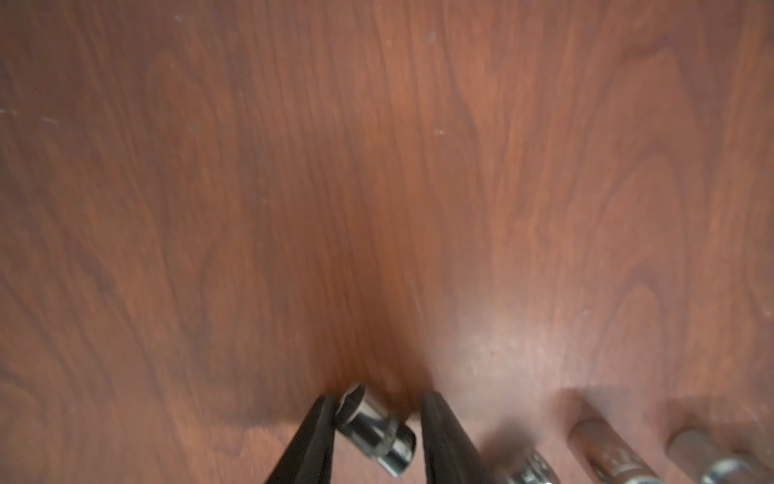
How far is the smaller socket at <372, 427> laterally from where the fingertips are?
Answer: 3 mm to the left
